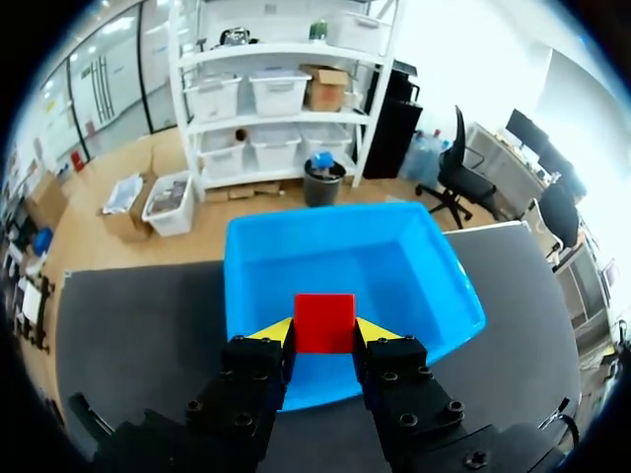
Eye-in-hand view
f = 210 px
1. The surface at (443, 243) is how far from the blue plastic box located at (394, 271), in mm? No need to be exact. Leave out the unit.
75
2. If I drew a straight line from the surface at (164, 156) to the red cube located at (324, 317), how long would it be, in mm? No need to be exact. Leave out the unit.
2418
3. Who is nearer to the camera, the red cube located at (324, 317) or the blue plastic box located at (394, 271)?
red cube
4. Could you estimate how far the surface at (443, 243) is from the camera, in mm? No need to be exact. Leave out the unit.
210
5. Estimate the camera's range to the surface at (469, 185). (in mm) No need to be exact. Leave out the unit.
1020
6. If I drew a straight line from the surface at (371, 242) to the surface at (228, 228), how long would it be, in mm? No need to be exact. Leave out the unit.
176
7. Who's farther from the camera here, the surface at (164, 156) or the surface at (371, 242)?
surface at (164, 156)
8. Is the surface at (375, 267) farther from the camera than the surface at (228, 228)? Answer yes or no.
Yes
